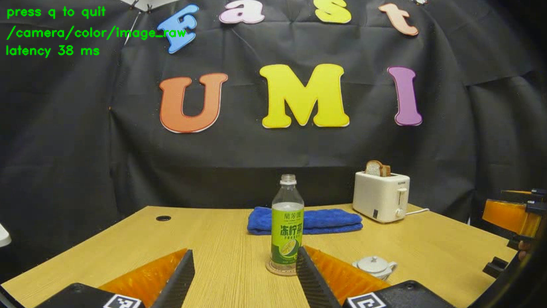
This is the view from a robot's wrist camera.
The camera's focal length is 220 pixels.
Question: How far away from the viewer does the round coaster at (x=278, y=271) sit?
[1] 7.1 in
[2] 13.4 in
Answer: 2

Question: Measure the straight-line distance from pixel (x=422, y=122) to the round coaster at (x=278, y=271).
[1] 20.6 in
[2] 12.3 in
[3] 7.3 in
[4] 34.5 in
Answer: 4

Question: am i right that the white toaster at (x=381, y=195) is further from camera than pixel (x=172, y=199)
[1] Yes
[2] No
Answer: 2

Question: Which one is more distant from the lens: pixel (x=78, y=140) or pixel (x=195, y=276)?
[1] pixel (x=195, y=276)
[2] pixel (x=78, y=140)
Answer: 2

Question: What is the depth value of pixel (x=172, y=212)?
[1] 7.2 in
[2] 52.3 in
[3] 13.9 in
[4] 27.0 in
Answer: 4

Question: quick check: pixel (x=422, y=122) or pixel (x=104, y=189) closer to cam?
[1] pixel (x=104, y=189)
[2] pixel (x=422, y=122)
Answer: 1

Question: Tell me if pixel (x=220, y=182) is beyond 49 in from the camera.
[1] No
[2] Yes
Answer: 1

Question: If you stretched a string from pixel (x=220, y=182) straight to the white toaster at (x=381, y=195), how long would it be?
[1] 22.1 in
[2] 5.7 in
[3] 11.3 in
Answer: 1

